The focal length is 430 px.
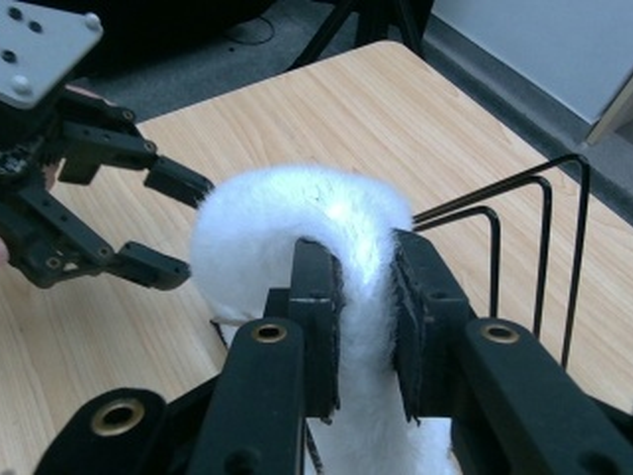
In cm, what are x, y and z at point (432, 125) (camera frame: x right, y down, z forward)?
(12.3, -11.8, 45.2)

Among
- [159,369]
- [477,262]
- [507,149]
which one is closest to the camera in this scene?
[159,369]

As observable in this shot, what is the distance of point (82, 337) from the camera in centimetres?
30.5

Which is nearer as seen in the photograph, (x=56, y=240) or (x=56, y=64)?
(x=56, y=64)

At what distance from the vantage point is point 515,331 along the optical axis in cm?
6.8

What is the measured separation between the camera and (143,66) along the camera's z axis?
1506 millimetres

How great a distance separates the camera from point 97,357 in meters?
0.298

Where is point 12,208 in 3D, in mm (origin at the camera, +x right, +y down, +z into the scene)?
(-136, -13, 194)

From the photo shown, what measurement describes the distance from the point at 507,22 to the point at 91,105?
1.458m

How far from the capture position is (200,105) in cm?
45.4

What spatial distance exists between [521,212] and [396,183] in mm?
117

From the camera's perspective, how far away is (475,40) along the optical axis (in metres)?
1.465

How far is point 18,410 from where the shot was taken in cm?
27.5

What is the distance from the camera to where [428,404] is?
0.078 meters

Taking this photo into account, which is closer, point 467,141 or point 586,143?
point 467,141

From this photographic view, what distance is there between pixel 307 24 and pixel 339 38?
14.4 centimetres

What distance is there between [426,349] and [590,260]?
36.4cm
